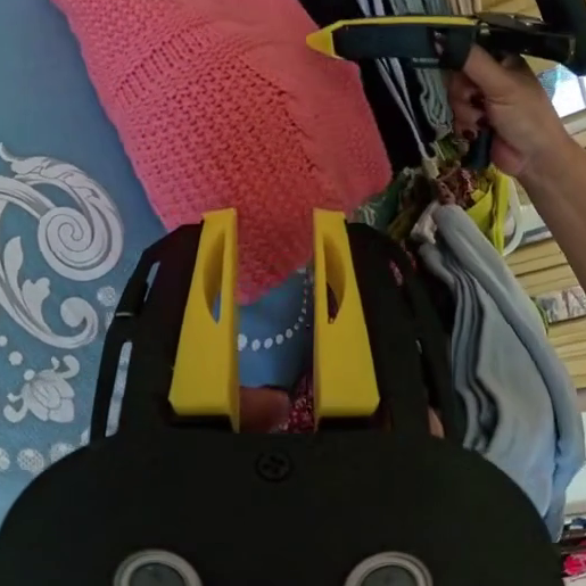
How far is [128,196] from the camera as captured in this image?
22.5 cm

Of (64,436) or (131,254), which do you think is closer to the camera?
(64,436)

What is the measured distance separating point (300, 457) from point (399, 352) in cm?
3.6

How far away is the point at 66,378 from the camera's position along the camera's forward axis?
0.184 metres

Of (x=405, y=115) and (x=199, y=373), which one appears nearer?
(x=199, y=373)

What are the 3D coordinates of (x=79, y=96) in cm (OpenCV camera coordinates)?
(-17.7, -15.3, 18.8)

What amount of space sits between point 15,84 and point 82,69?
0.063 metres

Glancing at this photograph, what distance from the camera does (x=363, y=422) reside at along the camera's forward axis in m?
0.070

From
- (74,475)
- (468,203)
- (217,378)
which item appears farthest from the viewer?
(468,203)

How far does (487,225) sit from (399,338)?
527 mm

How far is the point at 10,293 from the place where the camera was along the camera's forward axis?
15.9 cm

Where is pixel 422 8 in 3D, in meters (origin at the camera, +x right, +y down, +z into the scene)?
(0.202, -0.399, 0.317)

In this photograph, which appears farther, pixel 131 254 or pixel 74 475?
pixel 131 254

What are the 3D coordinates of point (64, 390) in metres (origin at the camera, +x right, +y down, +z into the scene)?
(-0.153, 0.075, 0.182)

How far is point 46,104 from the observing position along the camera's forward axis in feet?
0.552

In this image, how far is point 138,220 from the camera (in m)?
0.232

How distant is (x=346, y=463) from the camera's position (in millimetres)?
55

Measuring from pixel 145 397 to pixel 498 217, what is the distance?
600 mm

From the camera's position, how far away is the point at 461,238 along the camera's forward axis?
295 mm

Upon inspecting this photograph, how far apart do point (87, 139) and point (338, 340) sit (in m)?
0.246

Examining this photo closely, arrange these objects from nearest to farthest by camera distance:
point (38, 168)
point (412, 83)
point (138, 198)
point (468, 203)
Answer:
1. point (38, 168)
2. point (138, 198)
3. point (412, 83)
4. point (468, 203)

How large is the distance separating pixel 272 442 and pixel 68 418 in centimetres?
20.3

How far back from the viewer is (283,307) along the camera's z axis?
1.138ft
